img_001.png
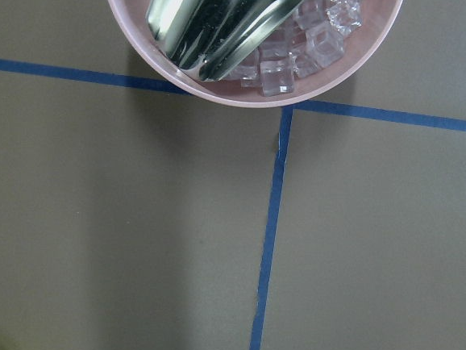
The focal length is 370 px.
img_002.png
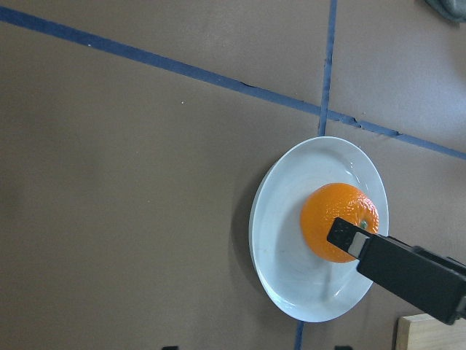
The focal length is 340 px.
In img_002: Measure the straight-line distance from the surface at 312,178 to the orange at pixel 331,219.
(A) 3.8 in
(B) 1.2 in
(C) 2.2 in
C
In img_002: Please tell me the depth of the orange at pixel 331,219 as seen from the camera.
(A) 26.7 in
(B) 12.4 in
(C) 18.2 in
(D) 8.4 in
B
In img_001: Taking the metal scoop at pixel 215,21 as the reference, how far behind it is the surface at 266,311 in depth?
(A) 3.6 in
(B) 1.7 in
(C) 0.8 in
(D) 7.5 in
A
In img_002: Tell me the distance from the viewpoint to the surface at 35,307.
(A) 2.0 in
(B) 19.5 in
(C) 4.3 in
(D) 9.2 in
D
